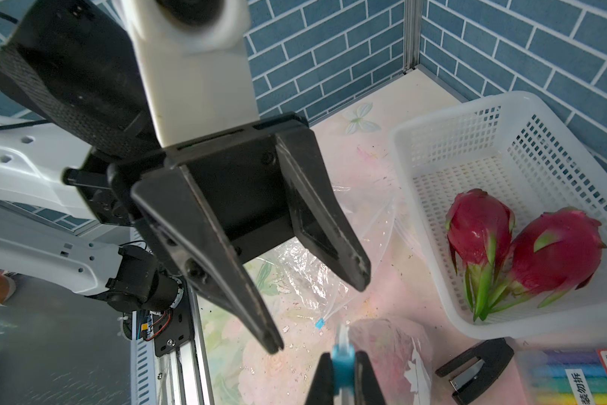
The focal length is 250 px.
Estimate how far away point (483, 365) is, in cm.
34.7
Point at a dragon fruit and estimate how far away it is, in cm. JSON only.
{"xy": [557, 246], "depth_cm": 32.9}
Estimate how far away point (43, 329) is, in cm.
53.2
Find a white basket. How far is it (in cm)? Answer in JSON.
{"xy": [497, 144], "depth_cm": 50.6}
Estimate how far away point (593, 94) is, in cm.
39.1
